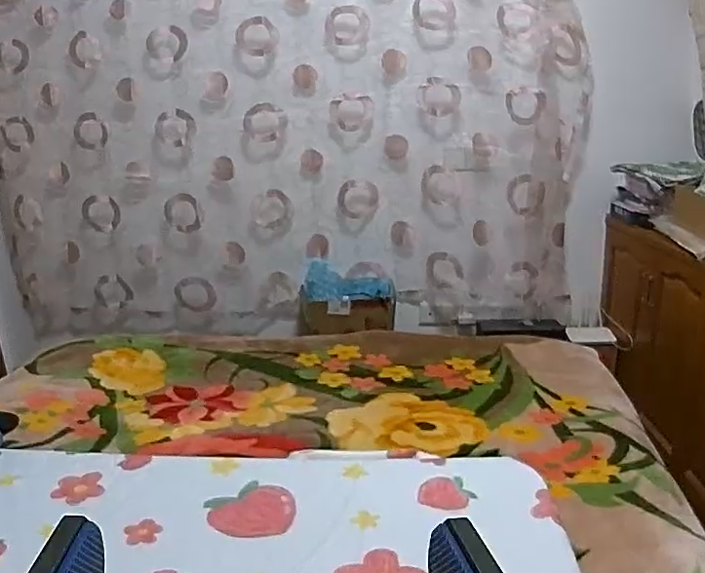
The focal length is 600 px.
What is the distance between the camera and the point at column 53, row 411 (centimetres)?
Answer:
In this image, the depth of the point at column 53, row 411 is roughly 108.8 cm.
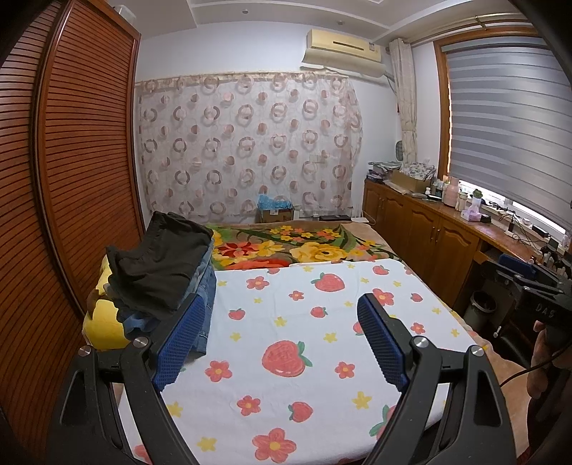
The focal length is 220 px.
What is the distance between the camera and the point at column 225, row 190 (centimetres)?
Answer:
In this image, the depth of the point at column 225, row 190 is roughly 195.5 cm.
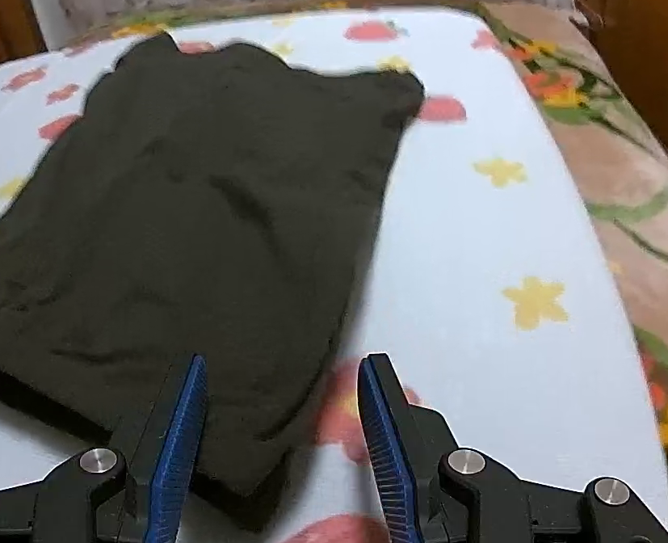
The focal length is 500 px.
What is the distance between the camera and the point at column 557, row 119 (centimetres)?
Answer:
In this image, the depth of the point at column 557, row 119 is roughly 72.2 cm.
